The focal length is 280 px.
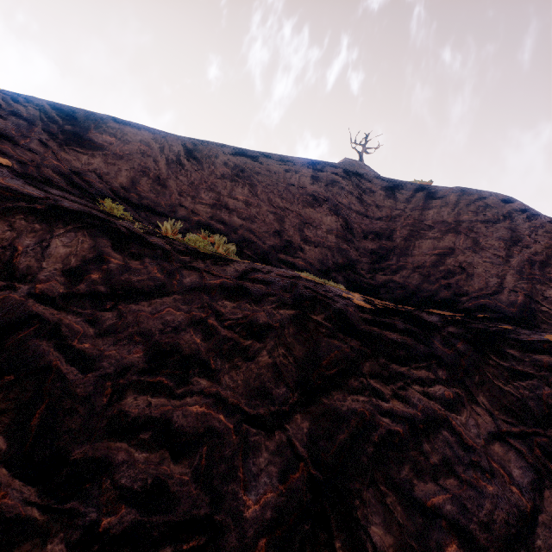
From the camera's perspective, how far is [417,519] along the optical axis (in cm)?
231

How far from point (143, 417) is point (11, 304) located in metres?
1.86

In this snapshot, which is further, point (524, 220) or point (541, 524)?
point (524, 220)

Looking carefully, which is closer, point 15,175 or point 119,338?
point 119,338

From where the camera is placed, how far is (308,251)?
317 inches

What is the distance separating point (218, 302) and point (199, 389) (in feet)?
4.41

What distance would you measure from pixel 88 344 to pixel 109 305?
56 cm

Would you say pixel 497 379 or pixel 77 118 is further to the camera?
pixel 77 118

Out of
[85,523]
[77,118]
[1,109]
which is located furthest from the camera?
[77,118]

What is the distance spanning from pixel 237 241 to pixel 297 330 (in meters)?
4.08

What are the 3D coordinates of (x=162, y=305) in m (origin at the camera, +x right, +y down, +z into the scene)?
(-1.45, 0.38, 3.53)

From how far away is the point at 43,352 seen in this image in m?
2.61

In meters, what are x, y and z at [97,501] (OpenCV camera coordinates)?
(-1.23, 1.56, 1.91)

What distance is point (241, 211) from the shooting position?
8.27 metres

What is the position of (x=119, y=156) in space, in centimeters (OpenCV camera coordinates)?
(-404, -308, 712)

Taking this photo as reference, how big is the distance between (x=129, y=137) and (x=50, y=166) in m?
2.70

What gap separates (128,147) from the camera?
742cm

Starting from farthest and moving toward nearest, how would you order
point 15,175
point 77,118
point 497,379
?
point 77,118 → point 15,175 → point 497,379

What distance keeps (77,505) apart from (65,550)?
0.75 feet

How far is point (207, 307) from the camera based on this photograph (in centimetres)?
374

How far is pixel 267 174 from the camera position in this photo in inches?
381

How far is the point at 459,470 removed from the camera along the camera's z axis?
274 cm

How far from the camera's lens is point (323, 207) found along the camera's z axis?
9469mm
